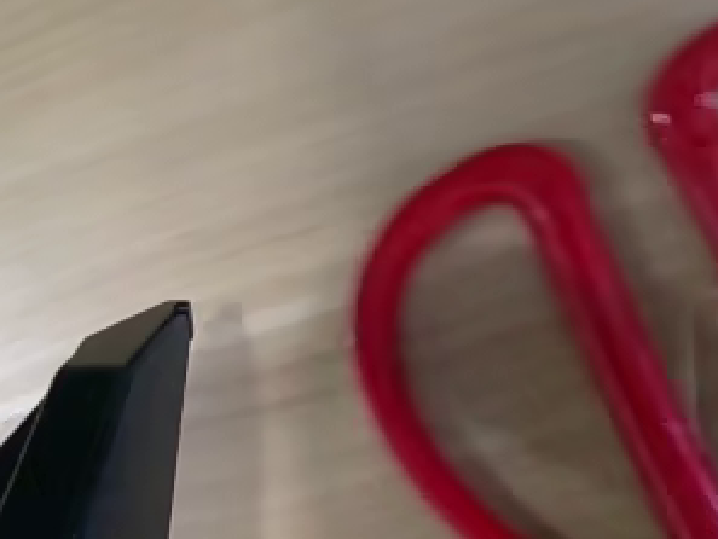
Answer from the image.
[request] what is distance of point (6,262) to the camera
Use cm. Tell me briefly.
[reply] The distance between the lens and point (6,262) is 16.4 cm.
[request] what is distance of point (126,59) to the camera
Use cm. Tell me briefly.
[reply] The distance between the lens and point (126,59) is 15.9 cm.
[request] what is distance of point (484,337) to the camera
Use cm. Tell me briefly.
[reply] The distance between the lens and point (484,337) is 14.7 cm.
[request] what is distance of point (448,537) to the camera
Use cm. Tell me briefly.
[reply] The distance between the lens and point (448,537) is 15.0 cm.
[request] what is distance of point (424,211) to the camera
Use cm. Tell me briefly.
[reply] The distance between the lens and point (424,211) is 14.5 cm.
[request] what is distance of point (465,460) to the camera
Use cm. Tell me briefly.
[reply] The distance between the lens and point (465,460) is 14.9 cm.
